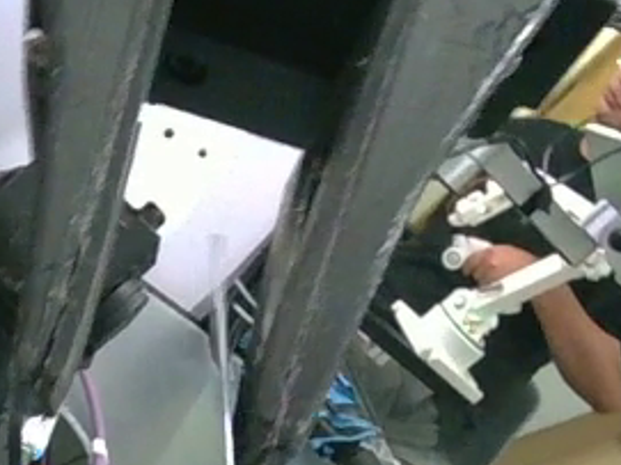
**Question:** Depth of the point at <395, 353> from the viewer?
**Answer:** Approx. 56.8 in

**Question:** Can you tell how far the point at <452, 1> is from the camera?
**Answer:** Approx. 4.2 in

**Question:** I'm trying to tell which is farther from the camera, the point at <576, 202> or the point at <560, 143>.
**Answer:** The point at <560, 143>

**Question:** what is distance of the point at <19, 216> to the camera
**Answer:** Approx. 15.4 in

